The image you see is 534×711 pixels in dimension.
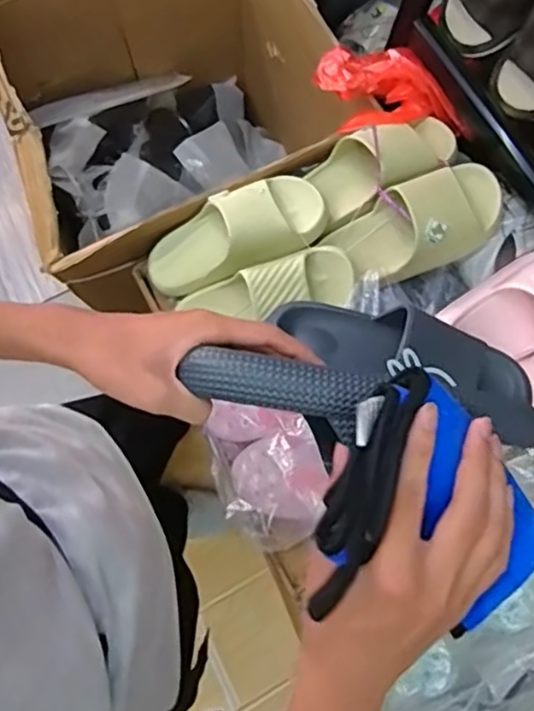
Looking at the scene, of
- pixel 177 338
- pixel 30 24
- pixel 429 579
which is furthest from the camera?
pixel 30 24

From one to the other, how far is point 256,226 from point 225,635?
1.092 m

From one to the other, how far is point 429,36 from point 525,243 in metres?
0.284

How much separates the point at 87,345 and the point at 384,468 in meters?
0.199

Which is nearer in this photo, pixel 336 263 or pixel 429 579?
pixel 429 579

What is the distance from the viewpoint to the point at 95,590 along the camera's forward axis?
49.1 centimetres

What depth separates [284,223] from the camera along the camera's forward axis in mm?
710

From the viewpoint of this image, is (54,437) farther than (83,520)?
Yes

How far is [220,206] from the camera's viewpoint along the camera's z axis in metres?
0.732

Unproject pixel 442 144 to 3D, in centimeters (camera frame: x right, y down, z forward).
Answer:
(21.8, -26.4, 74.4)

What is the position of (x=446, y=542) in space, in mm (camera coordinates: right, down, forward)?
(97, 97, 371)

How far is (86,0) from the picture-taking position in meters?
0.959

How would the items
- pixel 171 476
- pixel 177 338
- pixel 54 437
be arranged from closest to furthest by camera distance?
pixel 177 338, pixel 54 437, pixel 171 476

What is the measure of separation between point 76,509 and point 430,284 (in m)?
0.469

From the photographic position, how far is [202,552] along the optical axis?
1.553 m

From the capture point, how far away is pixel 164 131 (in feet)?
4.068

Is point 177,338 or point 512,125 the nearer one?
point 177,338

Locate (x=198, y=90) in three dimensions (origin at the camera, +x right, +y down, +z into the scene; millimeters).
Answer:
(-158, -617, 1341)

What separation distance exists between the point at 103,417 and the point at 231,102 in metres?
0.932

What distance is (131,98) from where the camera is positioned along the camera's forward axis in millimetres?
1103

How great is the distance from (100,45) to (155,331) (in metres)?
0.910

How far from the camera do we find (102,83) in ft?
3.898

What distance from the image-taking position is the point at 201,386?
0.415m
